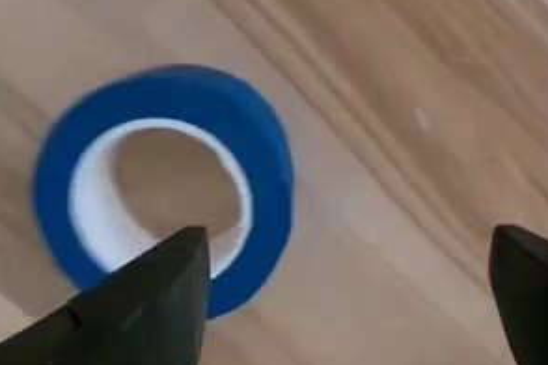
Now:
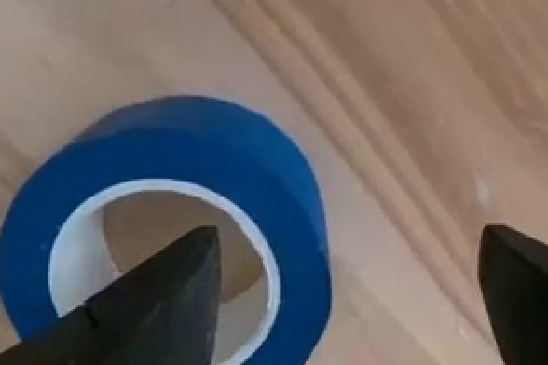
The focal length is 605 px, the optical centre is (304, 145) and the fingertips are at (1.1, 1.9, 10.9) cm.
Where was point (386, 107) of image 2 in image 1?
[337, 56]
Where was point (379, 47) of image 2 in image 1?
[324, 6]
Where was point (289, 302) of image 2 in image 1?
[260, 219]
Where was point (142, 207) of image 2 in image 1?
[141, 142]
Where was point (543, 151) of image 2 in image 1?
[468, 81]
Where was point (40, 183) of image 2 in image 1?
[60, 132]
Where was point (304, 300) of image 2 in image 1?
[272, 216]
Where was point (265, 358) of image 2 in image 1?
[243, 265]
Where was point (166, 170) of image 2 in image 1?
[158, 111]
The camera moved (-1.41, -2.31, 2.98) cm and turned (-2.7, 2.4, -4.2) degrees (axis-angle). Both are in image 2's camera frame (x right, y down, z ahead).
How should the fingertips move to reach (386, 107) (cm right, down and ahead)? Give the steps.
Match in image 1: (337, 56)
Lens distortion: small
With the camera's turn undone = (337, 56) rotated by (2.7, -2.4, 4.2) degrees = (319, 29)
Disparity in y = 29 − 107 = -78 px
Pixels from centre = 29 − 145 = -116 px
Depth = (focal length × move down − pixels from centre × move ahead) / disparity = (605 × (-2.31) − (-116) × 2.98) / (-78) = (-1397.55 − (-345.68)) / (-78) = -1051.87 / (-78) = 13.5 cm
Right of the camera = (x − centre x) × depth / focal length = (386 − 304) × 13.5 / 605 = 1.8 cm
Down from the camera = (y − centre y) × depth / focal length = (107 − 145) × 13.5 / 605 = -0.8 cm
From the fingertips = (right, down, depth) − fingertips = (1.8, -0.8, 13.5) − (1.1, 1.9, 10.9) = (0.7, -2.7, 2.6) cm
Between the fingers? no
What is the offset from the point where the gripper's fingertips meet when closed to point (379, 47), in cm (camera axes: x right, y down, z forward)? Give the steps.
Match in image 1: (324, 6)
Lens distortion: small
With the camera's turn undone = (324, 6) rotated by (2.7, -2.4, 4.2) degrees = (310, -23)
Disparity in y = -23 − 47 = -70 px
Pixels from centre = -23 − 145 = -168 px
Depth = (focal length × move down − pixels from centre × move ahead) / disparity = (605 × (-2.31) − (-168) × 2.98) / (-70) = (-1397.55 − (-500.64)) / (-70) = -896.91 / (-70) = 12.8 cm
Right of the camera = (x − centre x) × depth / focal length = (379 − 304) × 12.8 / 605 = 1.6 cm
Down from the camera = (y − centre y) × depth / focal length = (47 − 145) × 12.8 / 605 = -2.1 cm
From the fingertips = (right, down, depth) − fingertips = (1.6, -2.1, 12.8) − (1.1, 1.9, 10.9) = (0.5, -4.0, 1.9) cm
Between the fingers? no
